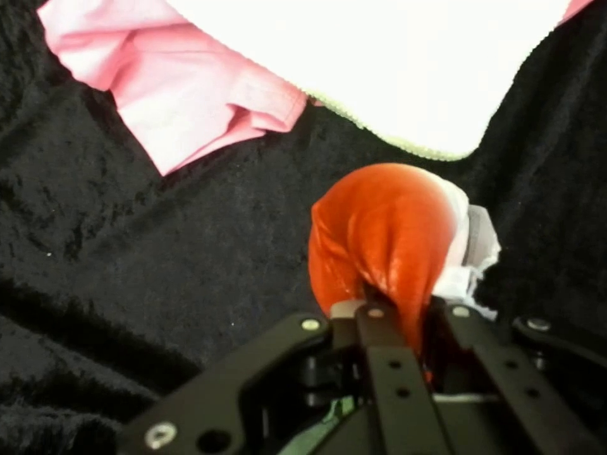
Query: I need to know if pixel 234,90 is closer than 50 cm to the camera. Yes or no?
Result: yes
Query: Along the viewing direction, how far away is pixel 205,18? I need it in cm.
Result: 21.6 cm
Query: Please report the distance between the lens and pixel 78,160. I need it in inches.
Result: 11.5 in
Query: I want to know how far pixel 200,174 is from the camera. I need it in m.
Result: 0.268 m
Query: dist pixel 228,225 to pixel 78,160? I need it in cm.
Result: 10.9 cm
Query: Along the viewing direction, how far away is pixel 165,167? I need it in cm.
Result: 27.1 cm
